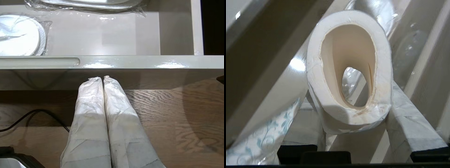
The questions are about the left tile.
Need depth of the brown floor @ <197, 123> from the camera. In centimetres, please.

approx. 86.6 centimetres

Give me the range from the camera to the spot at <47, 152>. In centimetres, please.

approx. 77.6 centimetres

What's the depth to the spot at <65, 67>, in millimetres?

approx. 263 millimetres

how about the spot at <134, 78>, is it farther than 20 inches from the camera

no

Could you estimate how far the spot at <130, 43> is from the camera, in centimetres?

approx. 47.8 centimetres

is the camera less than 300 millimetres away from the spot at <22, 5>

no

